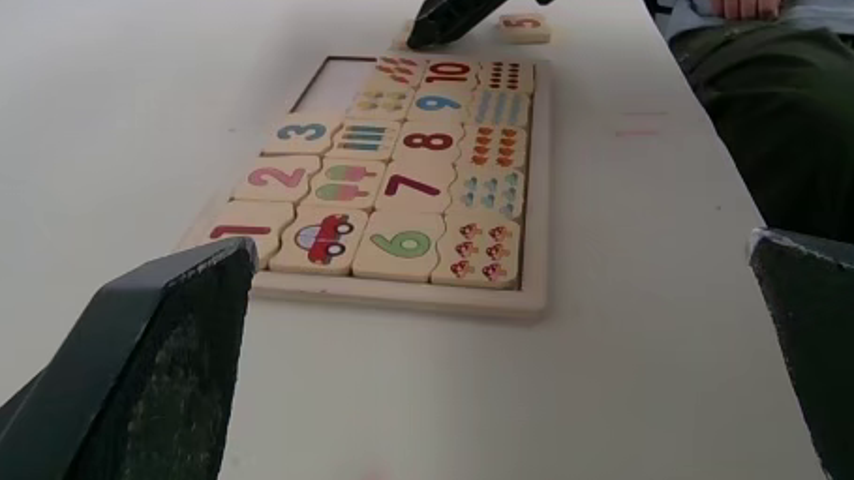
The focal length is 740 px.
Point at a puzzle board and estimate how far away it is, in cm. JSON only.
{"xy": [400, 192], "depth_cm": 28.7}
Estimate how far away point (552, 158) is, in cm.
31.9
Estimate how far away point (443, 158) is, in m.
0.310
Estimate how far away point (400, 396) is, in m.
0.207
